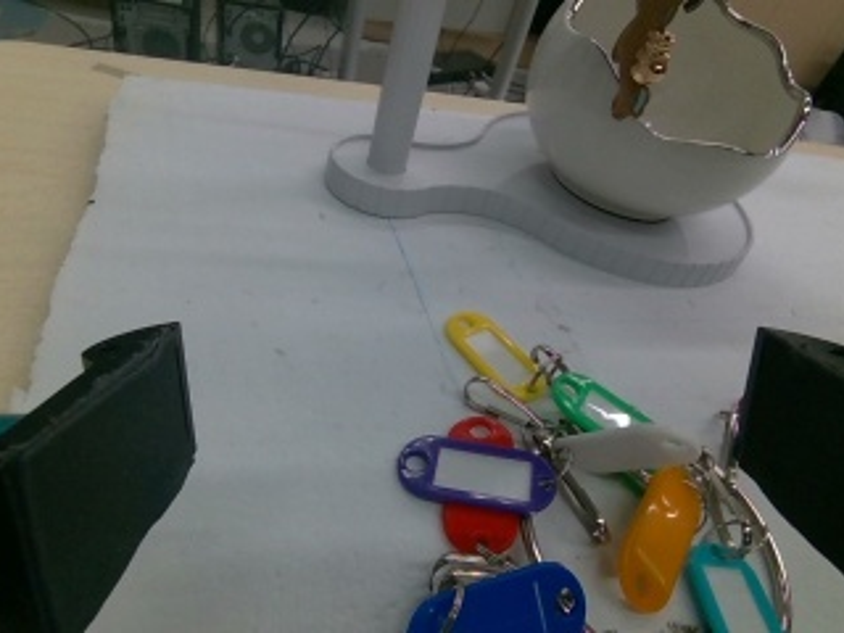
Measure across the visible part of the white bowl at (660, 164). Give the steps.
True size: about 13.1 cm
Opposite edges: (531, 110), (808, 110)
Size in pixels = 808 - 531 = 277 px
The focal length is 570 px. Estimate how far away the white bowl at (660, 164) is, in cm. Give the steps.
Distance from the camera = focal length * true size / size in pixels = 570 * 13.1 / 277 = 27.0 cm
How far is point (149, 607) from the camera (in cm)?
13.2
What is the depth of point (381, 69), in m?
2.18
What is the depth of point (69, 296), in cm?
19.7
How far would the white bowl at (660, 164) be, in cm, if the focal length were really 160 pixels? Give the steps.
Distance from the camera = focal length * true size / size in pixels = 160 * 13.1 / 277 = 7.6 cm
